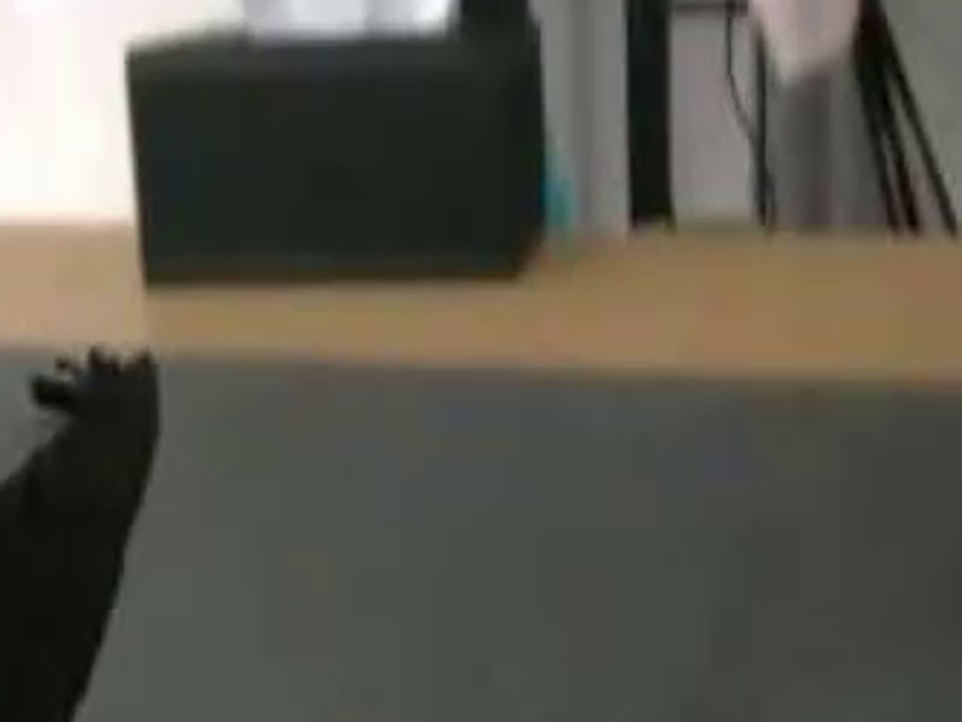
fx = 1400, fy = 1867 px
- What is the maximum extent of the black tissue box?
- Roughly 21.3cm.
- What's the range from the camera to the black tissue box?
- Roughly 71.7cm.
